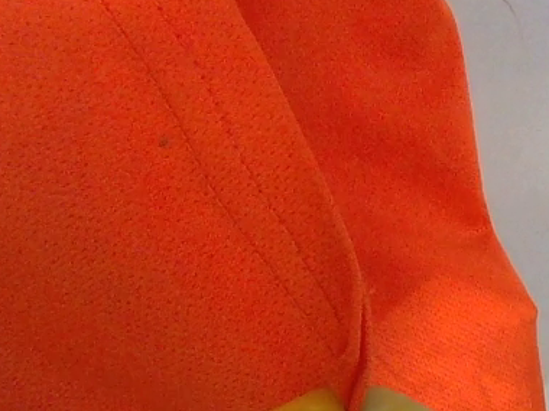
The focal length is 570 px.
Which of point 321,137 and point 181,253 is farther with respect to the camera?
point 321,137

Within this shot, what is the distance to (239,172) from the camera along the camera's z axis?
11.8 cm

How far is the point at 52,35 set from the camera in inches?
4.60

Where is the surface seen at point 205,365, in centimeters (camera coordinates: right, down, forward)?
(-1.4, 3.4, 12.1)

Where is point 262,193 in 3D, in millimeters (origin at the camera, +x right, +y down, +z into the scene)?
(-2, -2, 118)

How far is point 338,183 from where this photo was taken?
0.162 meters

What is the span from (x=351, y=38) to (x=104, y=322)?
9.9 cm

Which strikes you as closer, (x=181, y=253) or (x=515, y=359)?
(x=181, y=253)

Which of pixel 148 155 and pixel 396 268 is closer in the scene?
pixel 148 155

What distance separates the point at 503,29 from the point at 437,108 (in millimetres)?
56

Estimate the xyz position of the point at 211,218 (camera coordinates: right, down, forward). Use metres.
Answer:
(-0.013, 0.003, 0.121)

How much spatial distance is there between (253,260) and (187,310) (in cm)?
1.7

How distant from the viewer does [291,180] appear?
0.118 m

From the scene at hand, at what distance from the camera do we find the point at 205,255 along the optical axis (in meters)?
0.121

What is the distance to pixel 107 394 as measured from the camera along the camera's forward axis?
123 mm

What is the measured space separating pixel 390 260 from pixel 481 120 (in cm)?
7.0

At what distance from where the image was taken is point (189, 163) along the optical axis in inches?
4.72

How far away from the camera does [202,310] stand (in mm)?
121

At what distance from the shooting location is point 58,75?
0.385 feet

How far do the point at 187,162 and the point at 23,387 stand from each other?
0.184ft

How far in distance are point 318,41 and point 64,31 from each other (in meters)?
0.068
